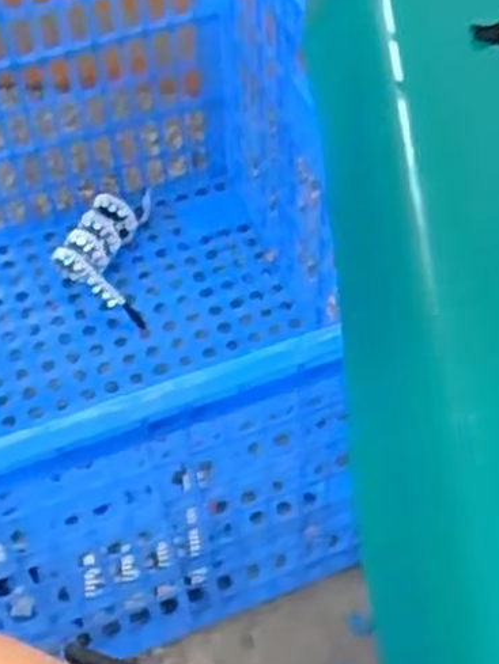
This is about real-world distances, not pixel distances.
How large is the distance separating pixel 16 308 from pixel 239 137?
347mm

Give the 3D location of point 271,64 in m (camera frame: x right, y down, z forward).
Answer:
(0.028, -0.312, 1.230)

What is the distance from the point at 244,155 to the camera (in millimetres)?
1325

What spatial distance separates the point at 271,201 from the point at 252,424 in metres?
0.56

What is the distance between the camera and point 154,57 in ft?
4.07

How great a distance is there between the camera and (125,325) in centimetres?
123.0

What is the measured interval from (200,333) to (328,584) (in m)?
0.37

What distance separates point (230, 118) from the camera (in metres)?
1.30

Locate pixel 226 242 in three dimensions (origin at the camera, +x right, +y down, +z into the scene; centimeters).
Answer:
(-2.7, -10.9, 127.9)

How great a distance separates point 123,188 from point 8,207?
0.479 ft

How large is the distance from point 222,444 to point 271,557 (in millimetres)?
260

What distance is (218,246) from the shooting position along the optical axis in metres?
1.28

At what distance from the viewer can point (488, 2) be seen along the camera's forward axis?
0.45 m

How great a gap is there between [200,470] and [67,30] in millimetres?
613

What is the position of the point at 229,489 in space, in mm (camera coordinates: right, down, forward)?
(-16, 127, 819)

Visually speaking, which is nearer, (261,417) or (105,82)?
(261,417)

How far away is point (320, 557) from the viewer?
3.356 feet

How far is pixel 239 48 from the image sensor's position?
4.053 feet

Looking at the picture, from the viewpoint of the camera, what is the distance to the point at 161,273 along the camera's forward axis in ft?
4.15
